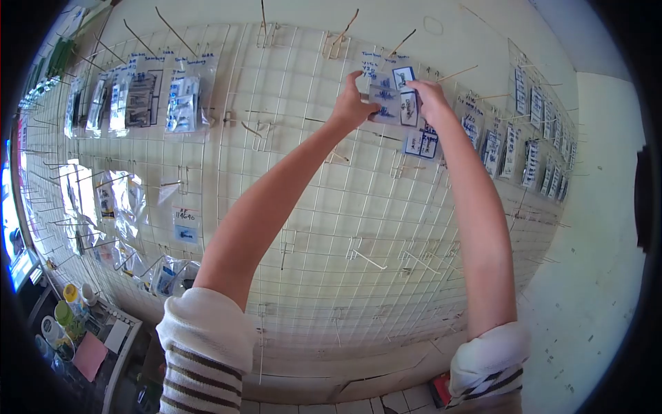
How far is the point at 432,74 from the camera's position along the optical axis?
404 millimetres

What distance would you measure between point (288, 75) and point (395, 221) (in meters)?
0.444

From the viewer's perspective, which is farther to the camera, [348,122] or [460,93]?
[460,93]

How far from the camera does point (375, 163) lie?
0.475 m

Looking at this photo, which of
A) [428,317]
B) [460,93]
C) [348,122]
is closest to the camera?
[348,122]

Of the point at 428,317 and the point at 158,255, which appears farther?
the point at 428,317

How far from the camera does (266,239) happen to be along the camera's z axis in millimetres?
216

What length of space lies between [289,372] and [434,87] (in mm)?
1220

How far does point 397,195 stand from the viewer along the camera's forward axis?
517 millimetres

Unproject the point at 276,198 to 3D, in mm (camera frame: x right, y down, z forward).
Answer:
(-55, -1, 218)

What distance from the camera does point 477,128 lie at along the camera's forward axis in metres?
0.456

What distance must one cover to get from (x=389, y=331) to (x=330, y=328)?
280mm

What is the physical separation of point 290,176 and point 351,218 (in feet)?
1.058

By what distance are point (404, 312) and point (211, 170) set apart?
822 mm

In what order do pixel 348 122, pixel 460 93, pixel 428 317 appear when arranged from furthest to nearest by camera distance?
pixel 428 317 > pixel 460 93 > pixel 348 122

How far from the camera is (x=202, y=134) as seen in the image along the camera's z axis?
38.0 centimetres

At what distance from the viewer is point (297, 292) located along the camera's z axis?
582 millimetres

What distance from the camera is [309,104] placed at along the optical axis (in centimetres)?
41.1

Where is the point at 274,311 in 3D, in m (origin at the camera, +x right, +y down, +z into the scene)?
(-0.177, 0.362, 0.602)

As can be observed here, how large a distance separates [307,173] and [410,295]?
2.171ft

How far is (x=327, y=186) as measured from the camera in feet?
1.598

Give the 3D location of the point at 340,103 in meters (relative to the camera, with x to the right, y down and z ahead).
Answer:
(0.017, -0.143, 0.293)
